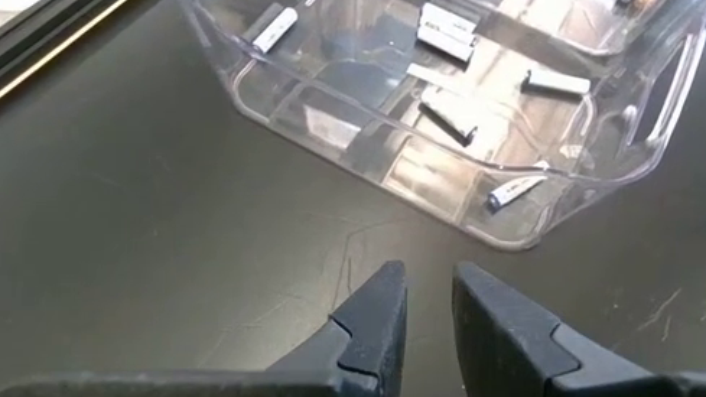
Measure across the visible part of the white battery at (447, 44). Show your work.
Real size ≈ 4.1 cm
Opposite edges: (418, 32), (471, 55)
Apparent size = √((471 − 418)² + (55 − 32)²) = 58 px
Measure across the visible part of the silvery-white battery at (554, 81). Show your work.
Real size ≈ 4.5 cm
Opposite edges: (525, 77), (589, 86)
Apparent size = √((589 − 525)² + (86 − 77)²) = 65 px
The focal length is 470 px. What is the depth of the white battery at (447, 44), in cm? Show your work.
Distance = focal length × real size / apparent size = 470 × 4.1 / 58 = 33.2 cm
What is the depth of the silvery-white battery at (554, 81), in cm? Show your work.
Distance = focal length × real size / apparent size = 470 × 4.5 / 65 = 32.5 cm
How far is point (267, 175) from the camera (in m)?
0.286
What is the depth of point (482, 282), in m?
0.092
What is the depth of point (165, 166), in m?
0.285
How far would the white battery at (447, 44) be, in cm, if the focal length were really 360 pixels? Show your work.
Distance = focal length × real size / apparent size = 360 × 4.1 / 58 = 25.4 cm
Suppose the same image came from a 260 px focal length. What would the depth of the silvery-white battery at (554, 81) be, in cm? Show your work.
Distance = focal length × real size / apparent size = 260 × 4.5 / 65 = 18.0 cm
